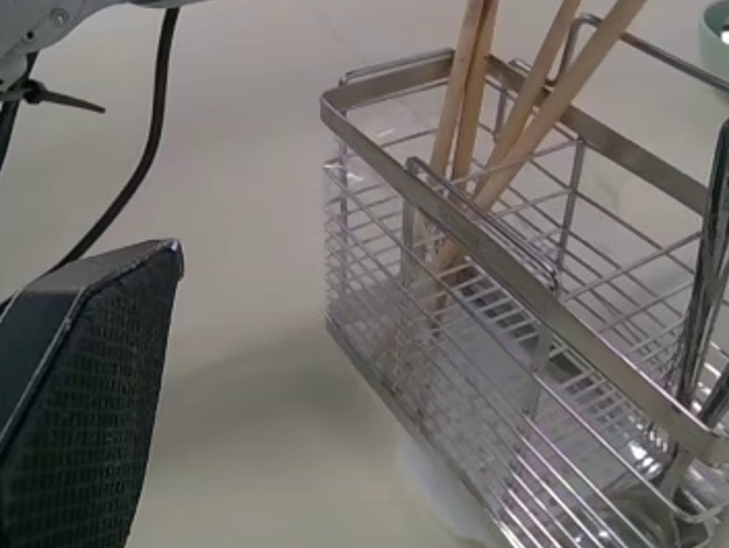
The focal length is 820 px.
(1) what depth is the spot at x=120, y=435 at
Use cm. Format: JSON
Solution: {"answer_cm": 8.0}
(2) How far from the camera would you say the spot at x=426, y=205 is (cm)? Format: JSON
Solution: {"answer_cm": 26.4}
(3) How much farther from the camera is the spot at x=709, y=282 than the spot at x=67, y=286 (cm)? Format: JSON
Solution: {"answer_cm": 15.4}
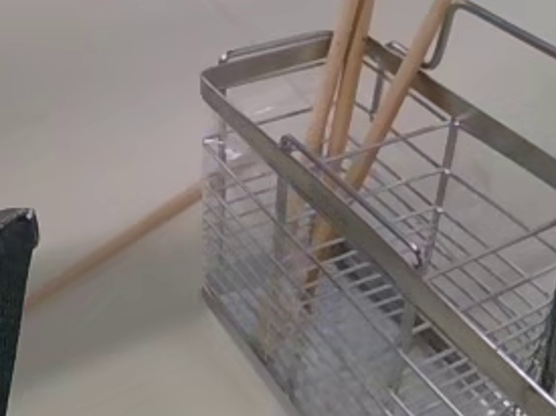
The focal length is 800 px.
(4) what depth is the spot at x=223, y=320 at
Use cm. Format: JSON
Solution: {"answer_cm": 40.1}
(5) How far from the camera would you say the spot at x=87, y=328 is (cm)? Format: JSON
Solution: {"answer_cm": 39.1}
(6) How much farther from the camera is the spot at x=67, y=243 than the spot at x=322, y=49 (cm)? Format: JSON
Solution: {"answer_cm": 7.8}
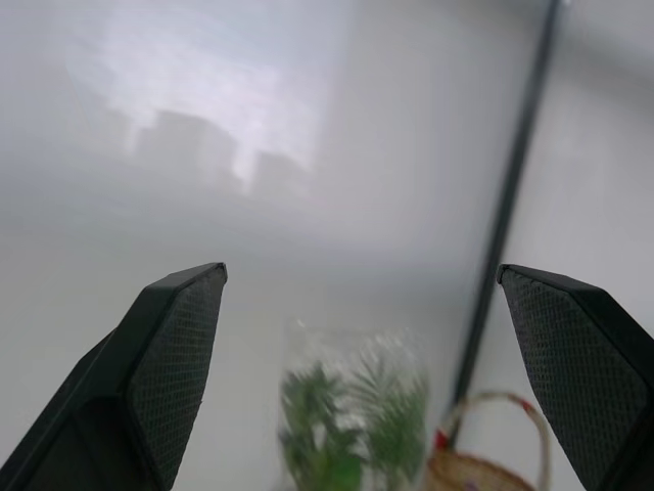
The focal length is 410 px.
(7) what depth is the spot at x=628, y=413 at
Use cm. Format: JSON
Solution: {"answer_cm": 6.3}
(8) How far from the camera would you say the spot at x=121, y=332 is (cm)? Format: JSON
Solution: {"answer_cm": 6.8}
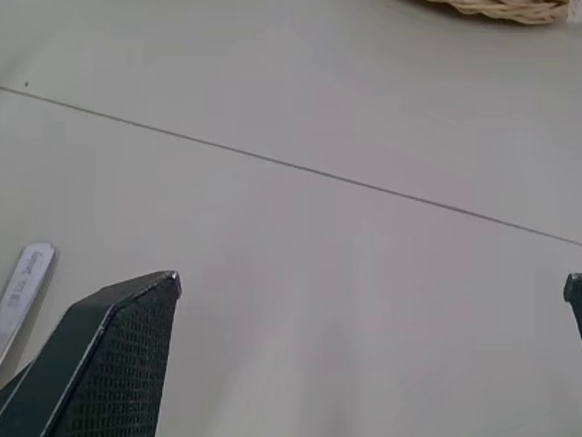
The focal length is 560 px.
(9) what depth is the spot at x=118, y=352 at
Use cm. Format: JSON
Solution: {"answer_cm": 7.3}
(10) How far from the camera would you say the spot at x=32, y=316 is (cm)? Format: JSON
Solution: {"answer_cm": 19.6}
